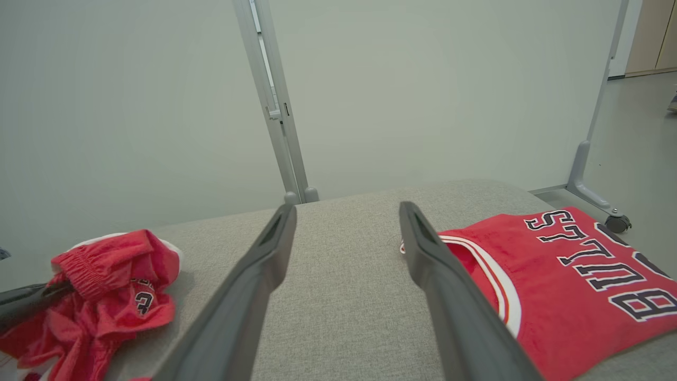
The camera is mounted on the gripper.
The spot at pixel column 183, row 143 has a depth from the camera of 69.3 cm.
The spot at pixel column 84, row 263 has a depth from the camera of 22.4 cm.
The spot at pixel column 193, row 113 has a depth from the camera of 66.5 cm.
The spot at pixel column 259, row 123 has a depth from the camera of 69.5 cm.
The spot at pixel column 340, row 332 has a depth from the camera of 23.2 cm.
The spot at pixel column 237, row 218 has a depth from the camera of 45.7 cm.
